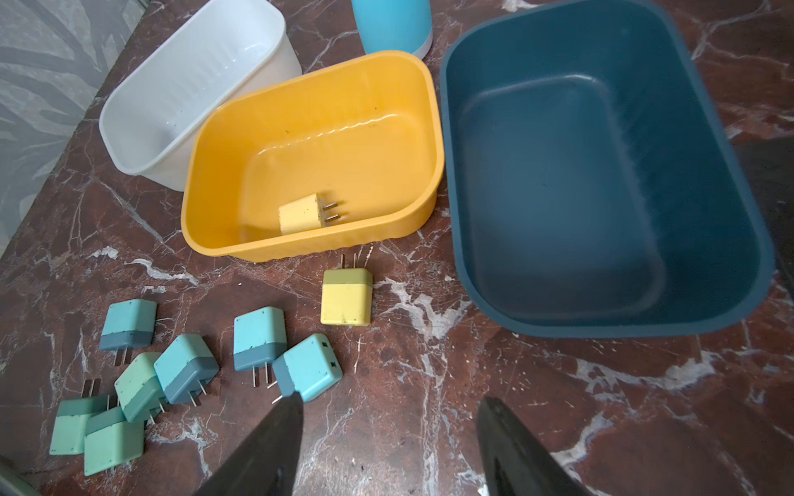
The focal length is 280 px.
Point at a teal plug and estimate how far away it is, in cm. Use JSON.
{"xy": [307, 370], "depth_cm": 22.9}
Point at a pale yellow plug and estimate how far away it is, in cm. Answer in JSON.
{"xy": [302, 215], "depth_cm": 27.1}
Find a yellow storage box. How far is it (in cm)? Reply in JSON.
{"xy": [337, 135], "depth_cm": 32.3}
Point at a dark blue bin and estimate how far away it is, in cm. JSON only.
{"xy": [610, 234], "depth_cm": 22.3}
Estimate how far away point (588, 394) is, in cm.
20.1
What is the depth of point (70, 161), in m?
0.450
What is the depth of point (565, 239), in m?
0.230
